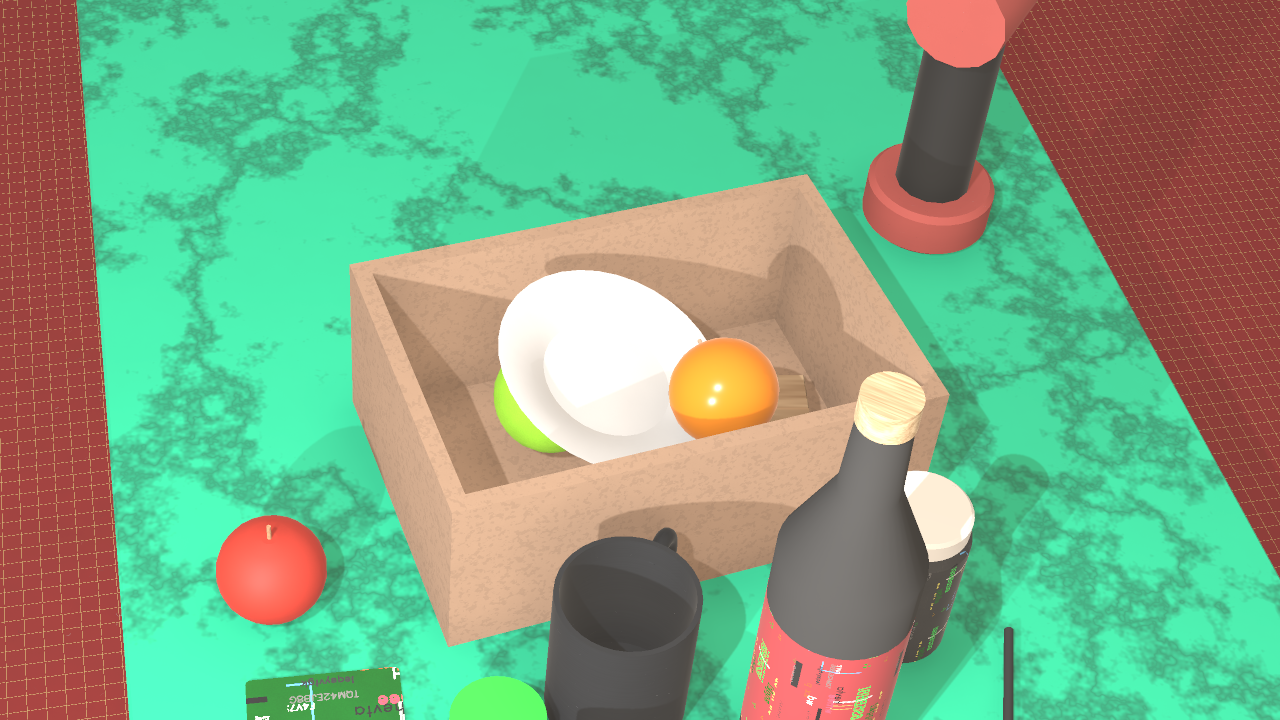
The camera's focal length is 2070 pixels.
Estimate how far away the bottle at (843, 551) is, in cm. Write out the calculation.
Physical size ~ 7.5 cm
Edges: (777, 537), (928, 569)
Size in the image = sqrt((928 - 777)**2 + (569 - 537)**2) = 154 px
Depth = focal length * physical size / size in the image = 2070 * 7.5 / 154 = 100.8 cm
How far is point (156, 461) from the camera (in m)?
1.264
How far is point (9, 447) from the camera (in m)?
2.142
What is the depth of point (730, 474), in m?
1.169
